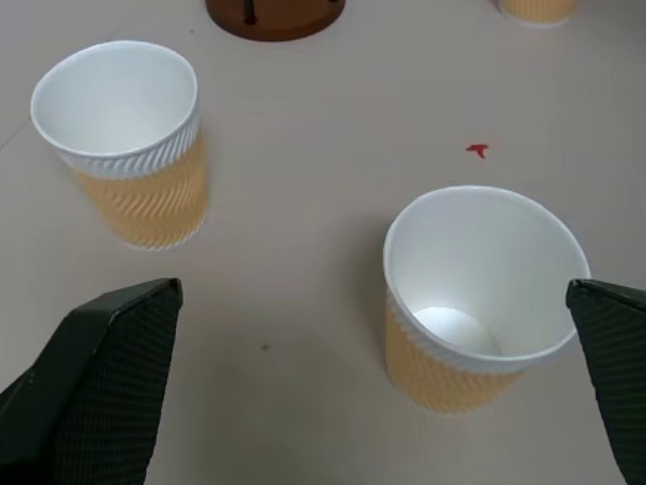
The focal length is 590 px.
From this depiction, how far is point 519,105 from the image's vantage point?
368 mm

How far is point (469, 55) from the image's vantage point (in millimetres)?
394

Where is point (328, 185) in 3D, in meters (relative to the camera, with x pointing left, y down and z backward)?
(-0.003, -0.032, -0.335)

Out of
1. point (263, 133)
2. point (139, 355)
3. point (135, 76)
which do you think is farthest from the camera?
point (263, 133)

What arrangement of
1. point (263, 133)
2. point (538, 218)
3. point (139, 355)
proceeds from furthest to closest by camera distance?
point (263, 133) > point (538, 218) > point (139, 355)

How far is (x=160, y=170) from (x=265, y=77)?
6.13 inches

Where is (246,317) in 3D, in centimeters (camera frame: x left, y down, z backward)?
(3.8, 3.8, -29.1)

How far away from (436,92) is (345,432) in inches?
8.79

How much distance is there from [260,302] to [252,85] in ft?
0.52

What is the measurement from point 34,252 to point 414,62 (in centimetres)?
26.3

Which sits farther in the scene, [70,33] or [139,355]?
[70,33]

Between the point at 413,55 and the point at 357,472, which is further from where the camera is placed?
the point at 413,55

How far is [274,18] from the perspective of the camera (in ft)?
1.33

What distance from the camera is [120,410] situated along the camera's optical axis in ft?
0.24

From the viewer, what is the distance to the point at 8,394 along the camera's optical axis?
0.07 metres

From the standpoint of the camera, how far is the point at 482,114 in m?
0.36

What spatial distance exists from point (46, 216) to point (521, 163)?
275 mm

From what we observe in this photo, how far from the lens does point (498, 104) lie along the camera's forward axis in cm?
36.9

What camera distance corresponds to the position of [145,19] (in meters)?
0.42

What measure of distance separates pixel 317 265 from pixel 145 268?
91mm

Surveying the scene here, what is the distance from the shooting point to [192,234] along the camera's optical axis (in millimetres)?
318

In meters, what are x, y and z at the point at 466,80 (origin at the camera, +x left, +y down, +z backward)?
(-0.093, -0.105, -0.381)

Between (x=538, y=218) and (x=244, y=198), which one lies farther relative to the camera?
(x=244, y=198)
